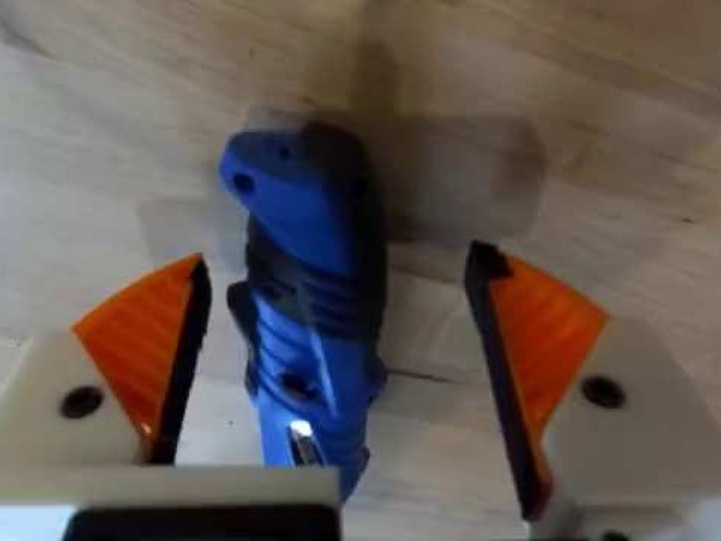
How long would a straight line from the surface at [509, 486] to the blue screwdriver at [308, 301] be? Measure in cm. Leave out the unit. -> 21.0
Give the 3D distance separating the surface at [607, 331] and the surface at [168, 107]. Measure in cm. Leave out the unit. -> 15.1
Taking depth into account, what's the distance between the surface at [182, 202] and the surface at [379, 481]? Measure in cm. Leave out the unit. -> 21.0
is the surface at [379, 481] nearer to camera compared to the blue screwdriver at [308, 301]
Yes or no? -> No.
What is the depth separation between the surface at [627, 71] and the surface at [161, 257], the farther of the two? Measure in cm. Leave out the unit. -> 3.3
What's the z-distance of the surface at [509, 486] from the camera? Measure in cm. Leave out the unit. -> 33.9
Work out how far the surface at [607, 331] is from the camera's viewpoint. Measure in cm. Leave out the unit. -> 13.7
